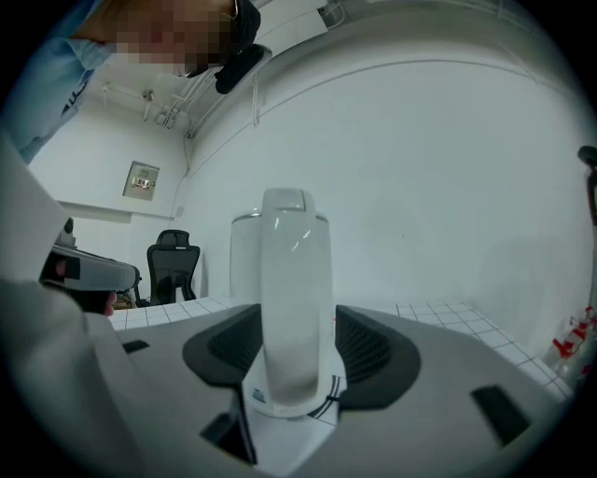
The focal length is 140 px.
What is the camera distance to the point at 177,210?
1.539 meters

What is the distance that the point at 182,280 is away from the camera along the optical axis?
0.898 meters

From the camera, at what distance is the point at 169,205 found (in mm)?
1421

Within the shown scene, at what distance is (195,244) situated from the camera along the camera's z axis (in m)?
1.231

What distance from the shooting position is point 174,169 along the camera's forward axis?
1.402m
